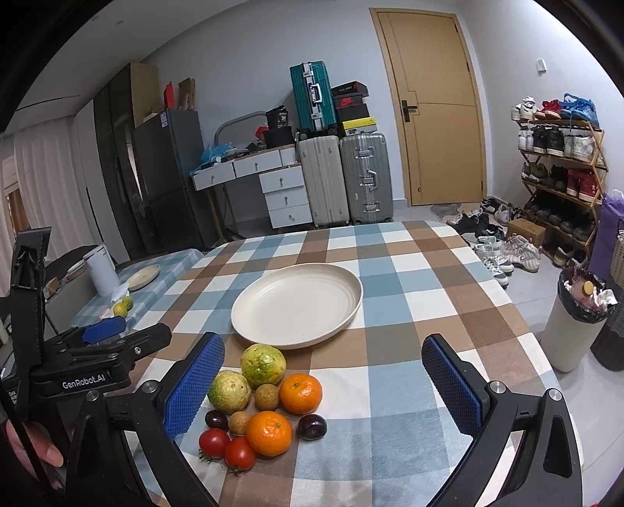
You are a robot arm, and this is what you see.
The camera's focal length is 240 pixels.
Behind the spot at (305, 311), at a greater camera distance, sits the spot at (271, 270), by 0.146 m.
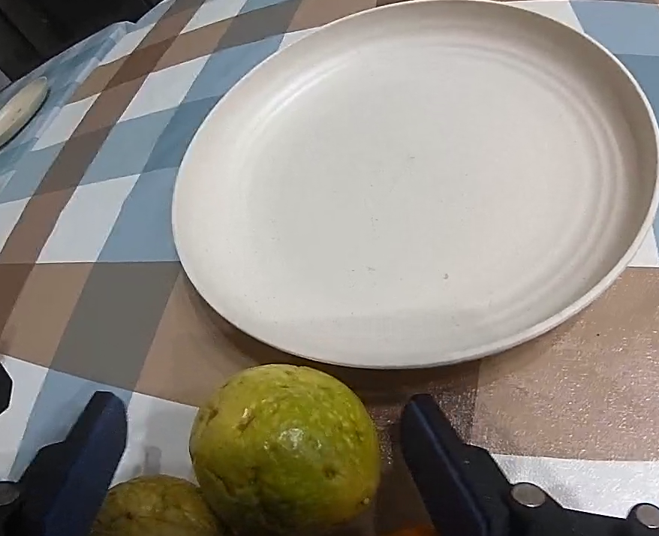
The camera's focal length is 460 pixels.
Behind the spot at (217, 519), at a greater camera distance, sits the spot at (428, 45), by 0.110 m.
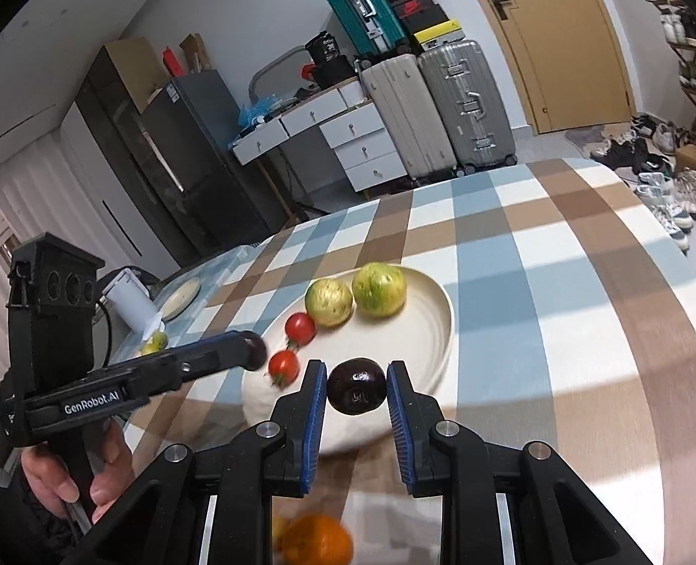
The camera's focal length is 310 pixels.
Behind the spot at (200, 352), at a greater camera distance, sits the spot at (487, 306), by 0.090 m.
